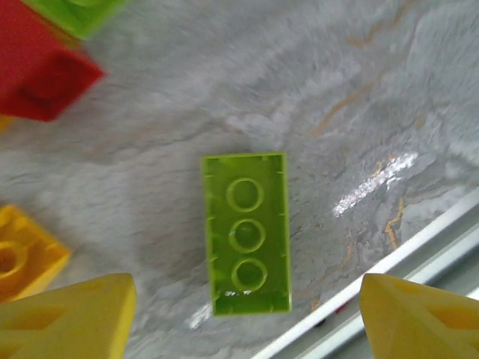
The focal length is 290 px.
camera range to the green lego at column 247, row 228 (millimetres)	115
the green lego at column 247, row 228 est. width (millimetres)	31
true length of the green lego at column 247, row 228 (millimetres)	62
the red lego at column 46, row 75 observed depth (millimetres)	95
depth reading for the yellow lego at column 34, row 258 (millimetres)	113
